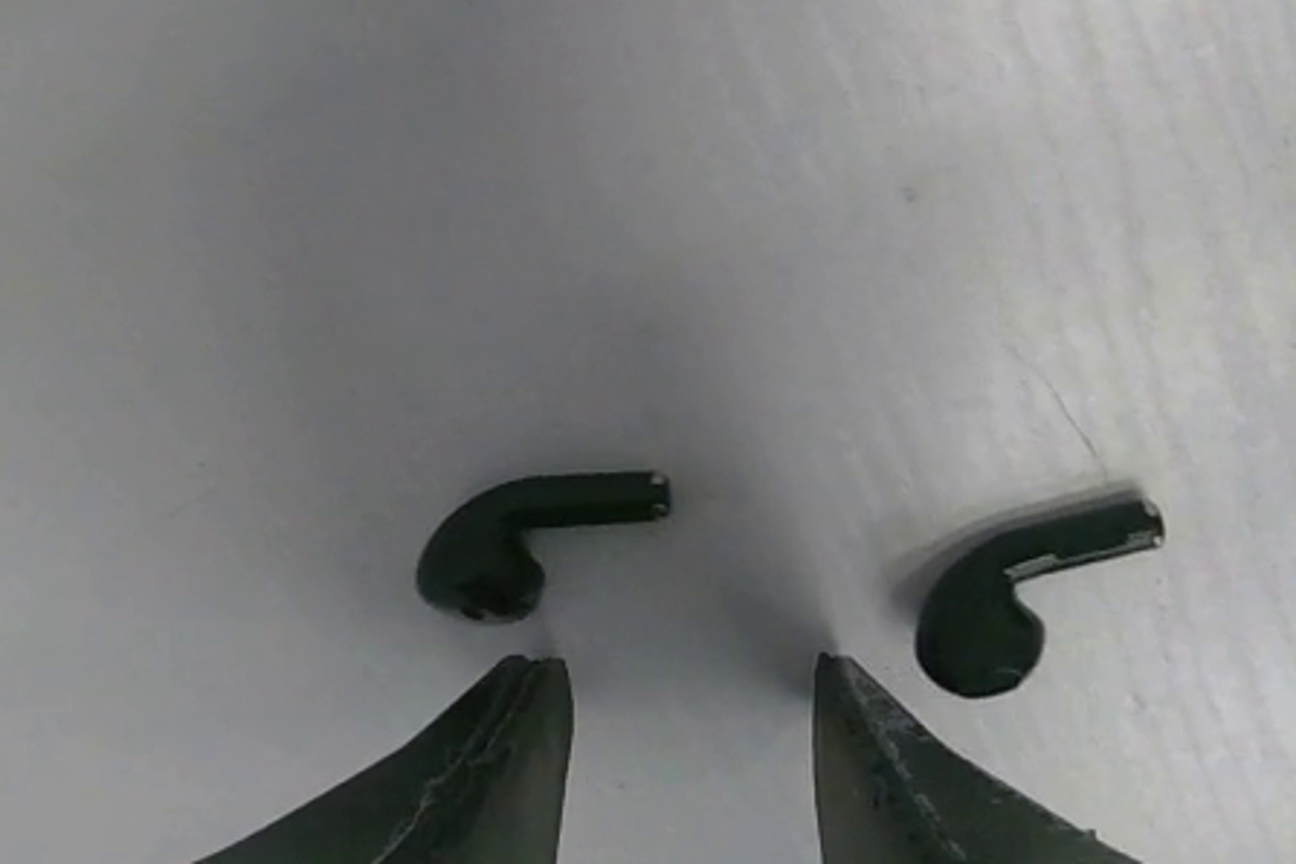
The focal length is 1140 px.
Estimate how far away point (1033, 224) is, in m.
0.120
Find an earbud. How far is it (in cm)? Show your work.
Location: (479, 572)
Opposite edges: (432, 605), (615, 472)
Size in pixels = sqrt((615 - 432)^2 + (605 - 472)^2) = 226 px
Real size: about 2.8 cm
Depth = focal length * real size / size in pixels = 1140 * 2.8 / 226 = 14.1 cm
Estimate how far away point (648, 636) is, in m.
0.149
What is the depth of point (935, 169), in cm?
11.8
